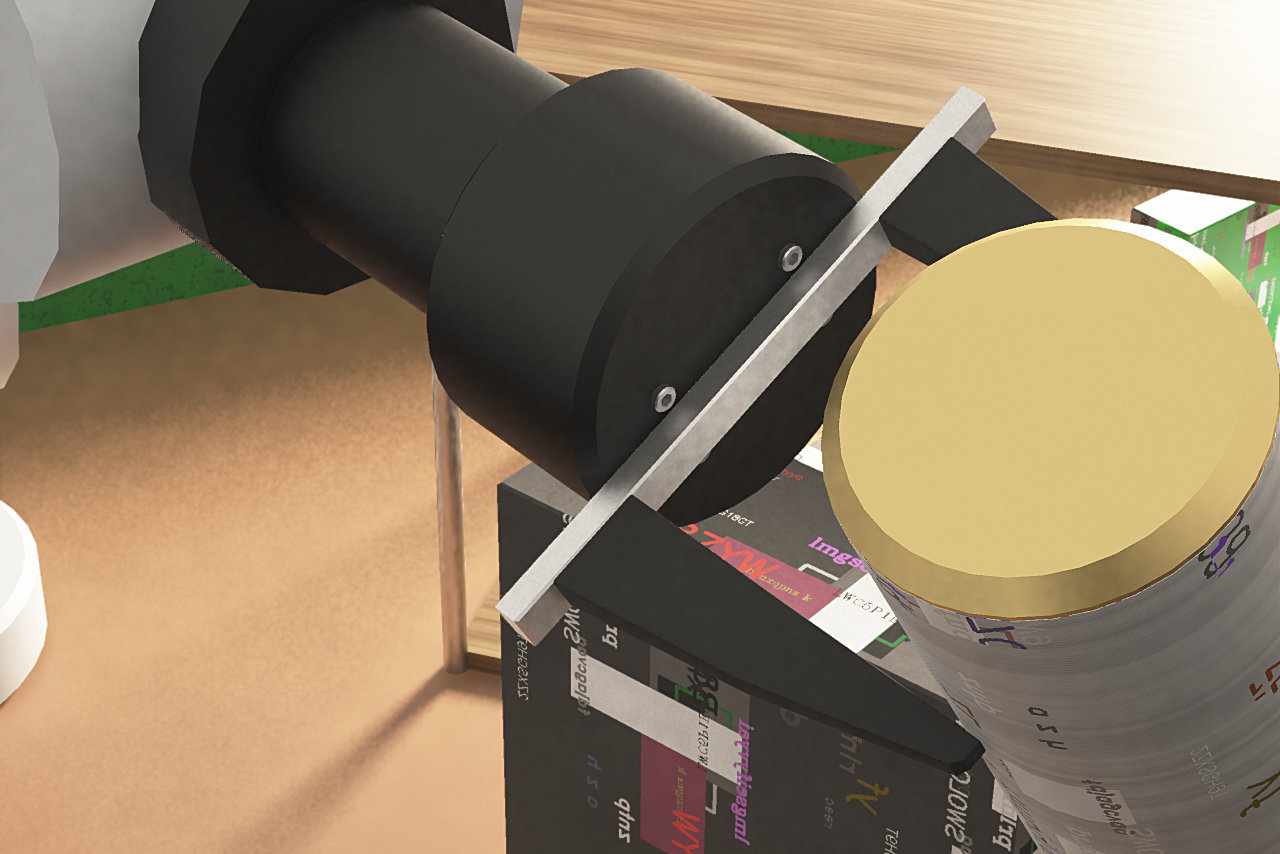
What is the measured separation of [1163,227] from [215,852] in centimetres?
43.8

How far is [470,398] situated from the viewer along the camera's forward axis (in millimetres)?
489

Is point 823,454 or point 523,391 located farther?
point 523,391

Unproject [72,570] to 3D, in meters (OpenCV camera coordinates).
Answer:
(-0.212, 0.053, 1.011)

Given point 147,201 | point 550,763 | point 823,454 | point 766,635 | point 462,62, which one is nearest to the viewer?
point 823,454

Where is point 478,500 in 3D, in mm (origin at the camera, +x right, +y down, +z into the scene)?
(-63, 28, 1051)

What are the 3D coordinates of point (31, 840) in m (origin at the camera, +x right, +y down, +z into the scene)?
(-0.199, 0.135, 0.887)

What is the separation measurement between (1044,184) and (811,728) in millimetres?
642

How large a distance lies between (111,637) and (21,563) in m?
0.04

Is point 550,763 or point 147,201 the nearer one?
point 147,201

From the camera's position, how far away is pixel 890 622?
0.67 m

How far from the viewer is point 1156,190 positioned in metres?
1.27

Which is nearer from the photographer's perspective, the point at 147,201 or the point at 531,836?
the point at 147,201

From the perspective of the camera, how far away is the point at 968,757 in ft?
1.39

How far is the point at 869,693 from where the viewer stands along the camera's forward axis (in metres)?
0.43

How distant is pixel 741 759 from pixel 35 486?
448 millimetres

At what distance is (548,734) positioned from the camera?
0.75m

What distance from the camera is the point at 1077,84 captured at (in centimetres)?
81.9

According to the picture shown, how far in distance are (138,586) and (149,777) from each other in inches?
4.29

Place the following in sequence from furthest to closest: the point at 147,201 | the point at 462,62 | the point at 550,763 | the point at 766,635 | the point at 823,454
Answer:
the point at 550,763
the point at 147,201
the point at 462,62
the point at 766,635
the point at 823,454

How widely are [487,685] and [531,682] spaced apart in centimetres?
21.6

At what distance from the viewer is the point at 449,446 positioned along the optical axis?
35.73 inches

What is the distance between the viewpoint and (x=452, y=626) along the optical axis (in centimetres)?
94.9
